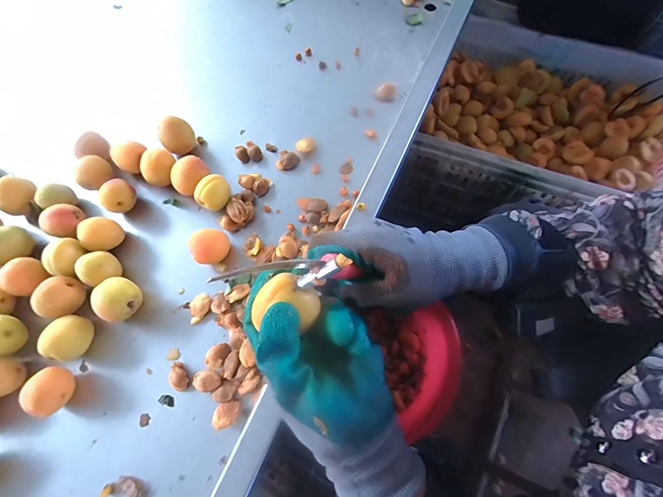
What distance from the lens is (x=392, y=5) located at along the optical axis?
0.54 meters

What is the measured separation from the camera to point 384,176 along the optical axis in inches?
14.87

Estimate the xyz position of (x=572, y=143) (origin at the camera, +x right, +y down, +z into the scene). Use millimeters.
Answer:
(490, -214, 668)

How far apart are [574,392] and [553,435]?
1.236ft

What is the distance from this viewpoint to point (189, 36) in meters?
0.53

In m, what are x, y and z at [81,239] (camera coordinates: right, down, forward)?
(-0.288, -0.011, 0.377)

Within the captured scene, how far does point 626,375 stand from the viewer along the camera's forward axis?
0.28 metres

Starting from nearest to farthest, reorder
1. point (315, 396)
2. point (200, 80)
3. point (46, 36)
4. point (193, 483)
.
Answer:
point (315, 396) → point (193, 483) → point (200, 80) → point (46, 36)

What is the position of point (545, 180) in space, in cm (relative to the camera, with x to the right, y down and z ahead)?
(37.2, -11.9, 57.3)

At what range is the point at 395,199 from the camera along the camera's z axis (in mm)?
827

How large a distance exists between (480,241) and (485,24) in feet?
2.24

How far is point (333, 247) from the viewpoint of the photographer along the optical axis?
0.786ft

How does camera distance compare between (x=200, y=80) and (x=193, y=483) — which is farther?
(x=200, y=80)

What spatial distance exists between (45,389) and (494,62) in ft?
3.02

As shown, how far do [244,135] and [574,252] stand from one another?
411mm

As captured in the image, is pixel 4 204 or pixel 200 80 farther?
pixel 200 80

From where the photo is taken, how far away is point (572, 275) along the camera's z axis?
27.4 centimetres

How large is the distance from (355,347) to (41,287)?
34.3 cm

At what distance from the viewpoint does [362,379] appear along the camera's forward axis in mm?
224

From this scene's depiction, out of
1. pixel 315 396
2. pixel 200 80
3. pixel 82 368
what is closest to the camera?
pixel 315 396

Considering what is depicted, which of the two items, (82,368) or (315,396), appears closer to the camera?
(315,396)

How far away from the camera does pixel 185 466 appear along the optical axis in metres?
0.32

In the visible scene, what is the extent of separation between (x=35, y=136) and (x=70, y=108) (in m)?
0.07
